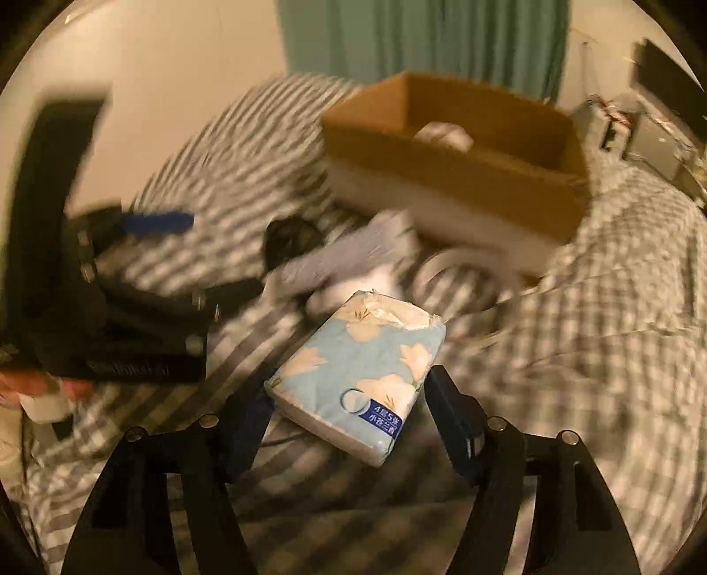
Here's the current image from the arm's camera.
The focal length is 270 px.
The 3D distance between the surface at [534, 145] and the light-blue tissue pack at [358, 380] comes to 33.5 cm.
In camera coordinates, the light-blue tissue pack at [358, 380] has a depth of 9.4 cm.
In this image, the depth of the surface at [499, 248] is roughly 19.1 cm.
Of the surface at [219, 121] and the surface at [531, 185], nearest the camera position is the surface at [531, 185].
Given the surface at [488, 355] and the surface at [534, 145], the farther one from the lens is the surface at [534, 145].
